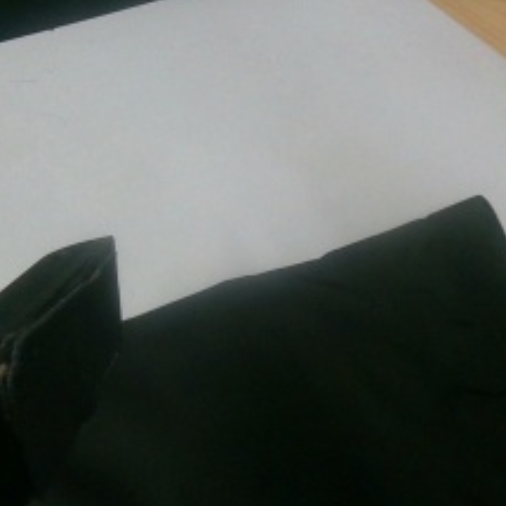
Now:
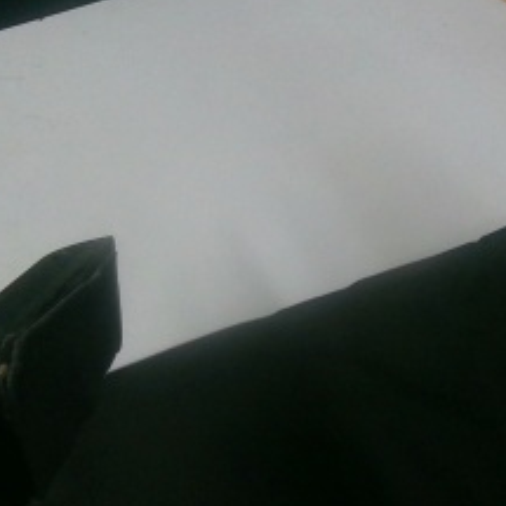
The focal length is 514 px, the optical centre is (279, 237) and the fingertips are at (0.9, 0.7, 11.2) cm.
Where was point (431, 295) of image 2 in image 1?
[385, 262]
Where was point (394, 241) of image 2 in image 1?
[356, 220]
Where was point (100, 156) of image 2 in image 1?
[107, 149]
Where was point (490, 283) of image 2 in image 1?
[434, 252]
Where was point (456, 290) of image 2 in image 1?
[405, 258]
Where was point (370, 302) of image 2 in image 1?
[336, 268]
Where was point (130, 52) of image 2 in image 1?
[134, 61]
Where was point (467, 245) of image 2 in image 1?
[415, 222]
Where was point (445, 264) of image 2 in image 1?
[398, 238]
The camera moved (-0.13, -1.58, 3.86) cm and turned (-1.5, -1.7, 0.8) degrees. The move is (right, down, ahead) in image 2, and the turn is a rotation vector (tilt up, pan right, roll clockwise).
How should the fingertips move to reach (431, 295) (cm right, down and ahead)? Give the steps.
Same point in image 1: (385, 262)
Lens distortion: small
Corrected for the turn = (385, 262) rotated by (1.5, 1.7, -0.8) degrees = (401, 247)
Shift in y = 247 - 295 = -48 px
Pixels from centre = 247 - 237 = 10 px
Depth = (focal length · move down - pixels from centre · move ahead) / shift = (514 · (-1.58) - 10 · 3.86) / (-48) = (-812.12 - 38.6) / (-48) = -850.72 / (-48) = 17.7 cm
Right of the camera = (x - centre x) · depth / focal length = (431 - 279) · 17.7 / 514 = 5.2 cm
Down from the camera = (y - centre y) · depth / focal length = (295 - 237) · 17.7 / 514 = 2.0 cm
From the fingertips = (right, down, depth) - fingertips = (5.2, 2.0, 17.7) - (0.9, 0.7, 11.2) = (4.3, 1.3, 6.5) cm
Between the fingers? no
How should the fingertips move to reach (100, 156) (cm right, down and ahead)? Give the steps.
Same point in image 1: (107, 149)
Lens distortion: small
Corrected for the turn = (107, 149) rotated by (1.5, 1.7, -0.8) degrees = (122, 138)
Shift in x = 122 - 100 = 22 px
Pixels from centre = 122 - 279 = -157 px
Depth = (focal length · move right - pixels from centre · move ahead) / shift = (514 · (-0.13) - (-157) · 3.86) / 22 = (-66.82 - (-606.02)) / 22 = 539.2 / 22 = 24.5 cm
Right of the camera = (x - centre x) · depth / focal length = (100 - 279) · 24.5 / 514 = -8.5 cm
Down from the camera = (y - centre y) · depth / focal length = (156 - 237) · 24.5 / 514 = -3.9 cm
From the fingertips = (right, down, depth) - fingertips = (-8.5, -3.9, 24.5) - (0.9, 0.7, 11.2) = (-9.4, -4.6, 13.3) cm
Between the fingers? no
